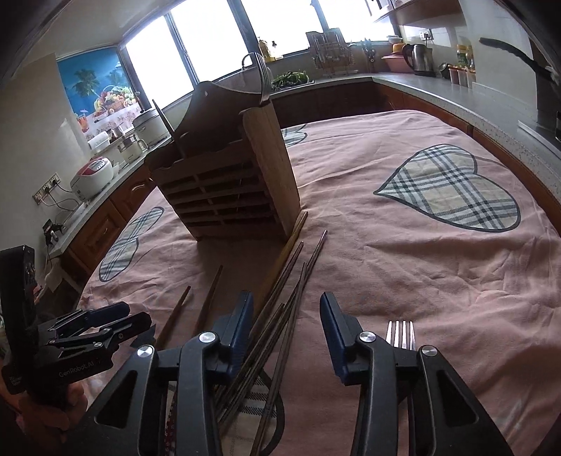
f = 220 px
- Relative to the spot at (457, 325), how far back does the spot at (139, 182) sit?
- about 955 mm
- Which one is more distant from the lens: the spot at (169, 111) or the spot at (362, 204)?
- the spot at (169, 111)
- i need the depth for the spot at (392, 326)
- about 133 mm
- i need the depth for the spot at (331, 151)
- about 356 mm
- If I'm looking through this camera, how far away is the spot at (106, 303)?
- about 244 mm
- For the log: distance between the spot at (169, 111) and the spot at (139, 182)?
- about 1167 mm
